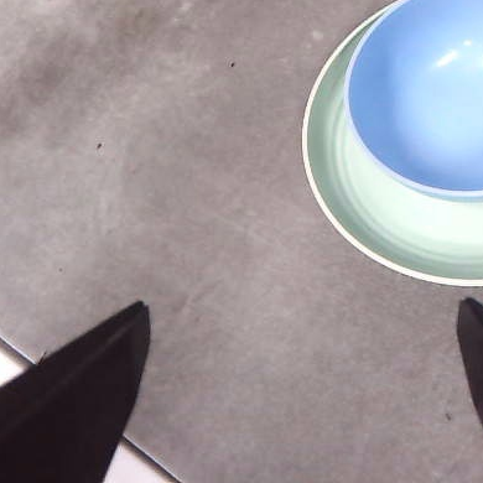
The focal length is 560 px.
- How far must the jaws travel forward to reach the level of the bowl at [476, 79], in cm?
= 25.8
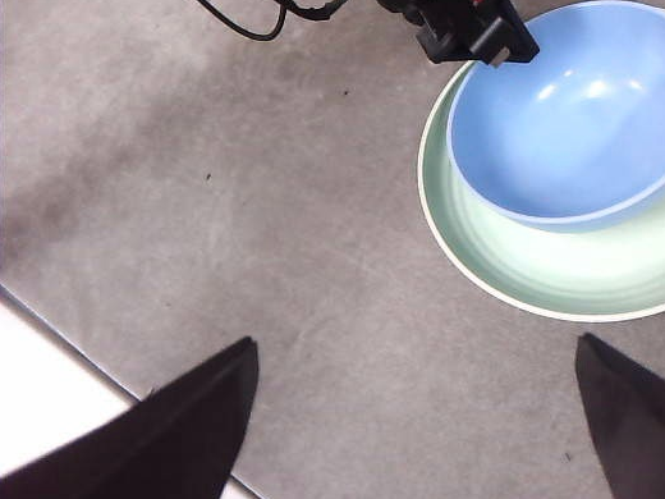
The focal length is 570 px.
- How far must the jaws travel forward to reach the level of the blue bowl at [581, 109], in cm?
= 25.2
